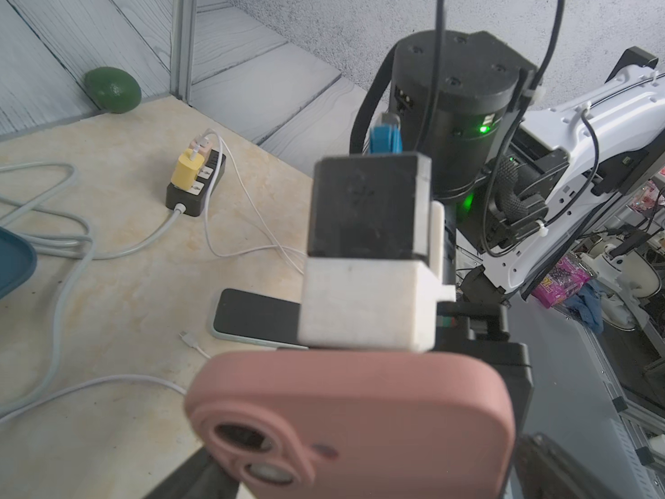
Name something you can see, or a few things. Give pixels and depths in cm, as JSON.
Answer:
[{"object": "loose plug", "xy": [189, 337], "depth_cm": 37.3}]

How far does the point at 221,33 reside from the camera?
2.300 feet

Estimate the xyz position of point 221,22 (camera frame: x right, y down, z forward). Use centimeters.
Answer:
(-22.1, -43.4, 69.1)

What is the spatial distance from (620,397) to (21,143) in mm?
1162

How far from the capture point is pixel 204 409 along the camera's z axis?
0.065m

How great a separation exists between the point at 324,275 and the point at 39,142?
0.598 m

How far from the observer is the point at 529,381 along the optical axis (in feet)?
0.364

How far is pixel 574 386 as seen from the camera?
585 millimetres

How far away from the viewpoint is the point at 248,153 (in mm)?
693

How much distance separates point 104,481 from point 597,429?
775 mm

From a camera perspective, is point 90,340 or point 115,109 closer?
point 90,340

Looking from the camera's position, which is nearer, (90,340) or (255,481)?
(255,481)

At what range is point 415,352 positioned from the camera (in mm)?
64

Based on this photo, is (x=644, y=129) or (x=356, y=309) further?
(x=644, y=129)

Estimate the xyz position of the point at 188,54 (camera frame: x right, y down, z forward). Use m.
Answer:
(-0.298, -0.384, 0.718)

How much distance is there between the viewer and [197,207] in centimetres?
49.9

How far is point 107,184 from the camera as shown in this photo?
0.486 m

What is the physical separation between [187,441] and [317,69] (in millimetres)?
676
